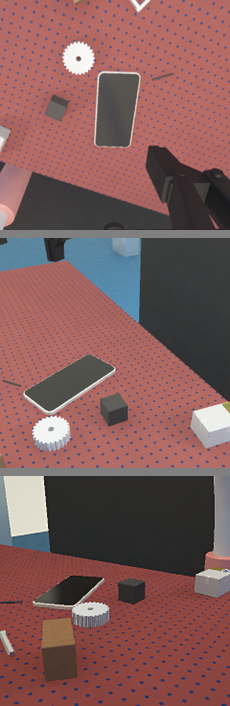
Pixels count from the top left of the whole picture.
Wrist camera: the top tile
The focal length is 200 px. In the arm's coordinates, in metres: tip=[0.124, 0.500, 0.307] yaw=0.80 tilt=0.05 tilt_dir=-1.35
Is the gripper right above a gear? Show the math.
Gear: at (75, 63)
Going straight down, the gripper lands at: (82, 66)
Error right in the image ~ -0.010 m
Error up in the image ~ 0.006 m
Image right, in the arm's axes = (cos(yaw), sin(yaw)) = (cos(0.80), sin(0.80)) = (0.697, 0.717)
Image up, in the arm's axes = (-sin(yaw), cos(yaw)) = (-0.717, 0.697)
Move = error right * image right + error up * image up = -0.010 * (0.697, 0.717) + 0.006 * (-0.717, 0.697) = (-0.011, -0.003) m
New position = tip + move = (0.124, 0.500) + (-0.011, -0.003) = (0.113, 0.497) m
Length of the move = sqrt((-0.011)**2 + (-0.003)**2) = 0.011 m
Lined up (within 0.02 m)? 0.011 < 0.02, so yes
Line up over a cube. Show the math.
Cube: at (56, 107)
Going straight down, the gripper lands at: (82, 66)
Error right in the image ~ -0.046 m
Error up in the image ~ -0.071 m
Image right, in the arm's axes = (cos(yaw), sin(yaw)) = (cos(0.80), sin(0.80)) = (0.697, 0.717)
Image up, in the arm's axes = (-sin(yaw), cos(yaw)) = (-0.717, 0.697)
Move = error right * image right + error up * image up = -0.046 * (0.697, 0.717) + (-0.071) * (-0.717, 0.697) = (0.019, -0.082) m
New position = tip + move = (0.124, 0.500) + (0.019, -0.082) = (0.143, 0.418) m
Length of the move = sqrt(0.019**2 + (-0.082)**2) = 0.084 m
Already lined up (within 0.02 m)? 0.084 >= 0.02, so no
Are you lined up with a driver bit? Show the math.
Driver bit: at (162, 76)
Going straight down, the gripper lands at: (82, 66)
Error right in the image ~ 0.145 m
Error up in the image ~ -0.020 m
Image right, in the arm's axes = (cos(yaw), sin(yaw)) = (cos(0.80), sin(0.80)) = (0.697, 0.717)
Image up, in the arm's axes = (-sin(yaw), cos(yaw)) = (-0.717, 0.697)
Move = error right * image right + error up * image up = 0.145 * (0.697, 0.717) + (-0.020) * (-0.717, 0.697) = (0.115, 0.090) m
New position = tip + move = (0.124, 0.500) + (0.115, 0.090) = (0.239, 0.590) m
Length of the move = sqrt(0.115**2 + 0.090**2) = 0.146 m
Lined up (within 0.02 m)? 0.146 >= 0.02, so no
